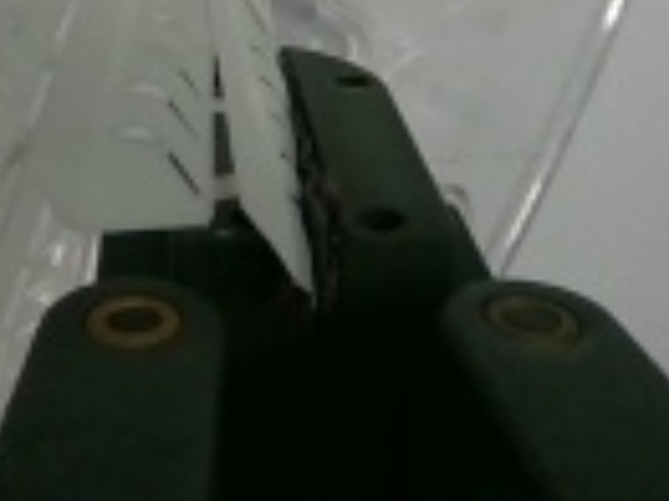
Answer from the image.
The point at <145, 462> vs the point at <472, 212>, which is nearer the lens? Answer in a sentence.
The point at <145, 462> is nearer the lens.

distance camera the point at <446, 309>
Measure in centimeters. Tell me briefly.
Somewhere near 8.0 centimetres.

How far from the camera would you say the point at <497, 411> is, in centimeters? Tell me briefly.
Roughly 7.0 centimetres from the viewpoint.

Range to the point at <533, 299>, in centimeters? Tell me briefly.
Close to 8.2 centimetres.

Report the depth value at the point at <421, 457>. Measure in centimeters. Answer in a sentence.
It's 8.4 centimetres away.

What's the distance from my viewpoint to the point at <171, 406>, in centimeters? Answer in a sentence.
It's about 6.8 centimetres away.

